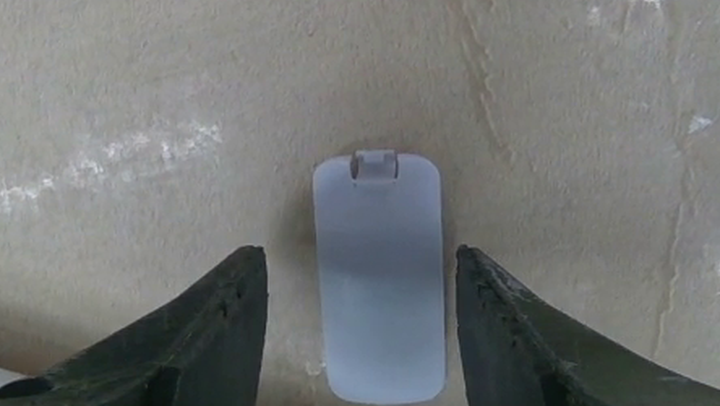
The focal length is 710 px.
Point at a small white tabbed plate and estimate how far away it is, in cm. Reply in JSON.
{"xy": [378, 187], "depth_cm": 15.4}
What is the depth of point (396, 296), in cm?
15.8
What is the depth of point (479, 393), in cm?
11.2
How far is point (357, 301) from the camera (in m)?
0.16
